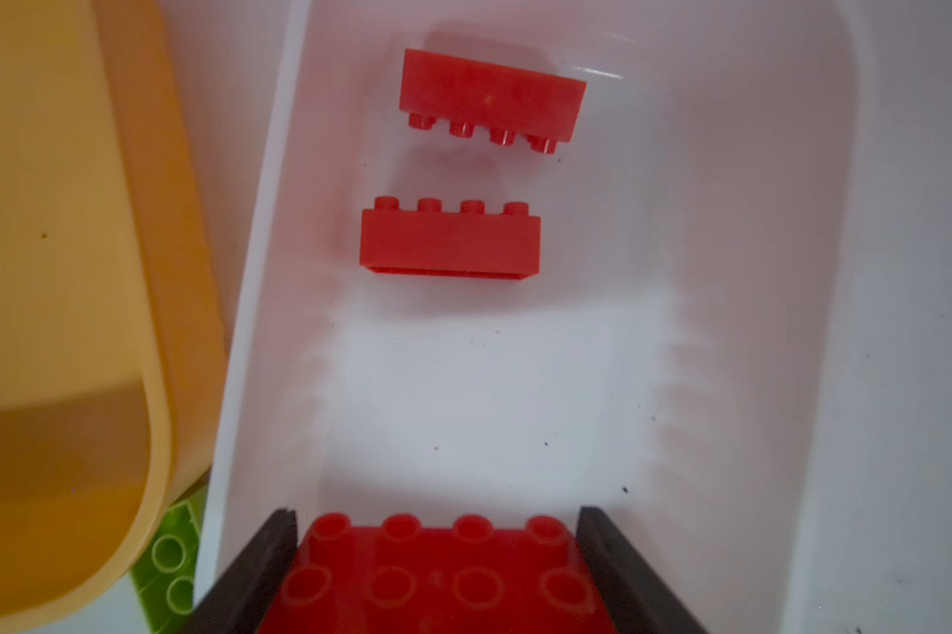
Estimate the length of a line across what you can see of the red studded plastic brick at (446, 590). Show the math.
True size ≈ 5.7 cm
Endpoints: (279, 590), (598, 590)
Size in pixels = 598 - 279 = 319 px
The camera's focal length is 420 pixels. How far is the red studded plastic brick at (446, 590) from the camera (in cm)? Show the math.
Depth = focal length * true size / size in pixels = 420 * 5.7 / 319 = 7.5 cm
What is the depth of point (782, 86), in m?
0.132
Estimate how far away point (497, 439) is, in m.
0.175
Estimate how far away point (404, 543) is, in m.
0.083
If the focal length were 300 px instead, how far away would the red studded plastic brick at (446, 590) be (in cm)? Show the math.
Depth = focal length * true size / size in pixels = 300 * 5.7 / 319 = 5.4 cm
